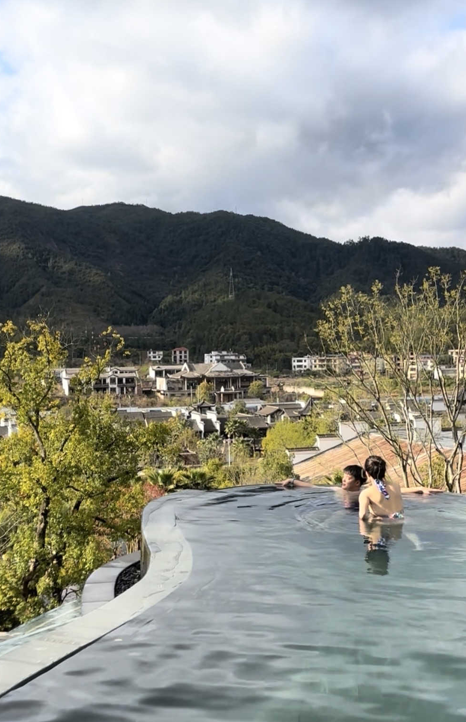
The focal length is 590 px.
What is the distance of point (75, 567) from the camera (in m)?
10.8

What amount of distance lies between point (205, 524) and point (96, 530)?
6.35 meters

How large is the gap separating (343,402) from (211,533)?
33.6ft

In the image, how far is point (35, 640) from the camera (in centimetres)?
320

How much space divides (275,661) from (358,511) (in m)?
3.94

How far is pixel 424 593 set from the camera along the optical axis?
4.20 metres

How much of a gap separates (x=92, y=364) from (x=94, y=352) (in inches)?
170

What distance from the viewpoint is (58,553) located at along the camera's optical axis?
11179mm

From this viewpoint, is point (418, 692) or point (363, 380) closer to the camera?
point (418, 692)

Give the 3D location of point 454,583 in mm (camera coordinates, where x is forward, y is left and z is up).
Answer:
(4446, -1668, -1669)

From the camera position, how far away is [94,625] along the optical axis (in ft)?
11.2

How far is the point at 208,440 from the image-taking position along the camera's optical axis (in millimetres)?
44465

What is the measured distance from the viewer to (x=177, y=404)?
75.3 m

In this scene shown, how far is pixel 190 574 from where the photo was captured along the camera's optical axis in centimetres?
455

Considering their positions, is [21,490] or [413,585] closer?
[413,585]

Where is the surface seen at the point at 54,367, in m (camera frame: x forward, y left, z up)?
(11.70, 3.50, -0.12)

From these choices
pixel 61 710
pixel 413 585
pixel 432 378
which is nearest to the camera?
pixel 61 710

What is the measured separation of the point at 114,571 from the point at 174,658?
383cm

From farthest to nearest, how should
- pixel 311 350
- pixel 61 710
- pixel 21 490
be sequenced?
pixel 311 350 → pixel 21 490 → pixel 61 710

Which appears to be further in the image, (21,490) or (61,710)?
(21,490)

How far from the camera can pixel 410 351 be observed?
534 inches

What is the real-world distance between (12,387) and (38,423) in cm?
88

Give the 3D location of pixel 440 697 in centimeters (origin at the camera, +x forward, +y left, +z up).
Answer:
(270, -94, -152)
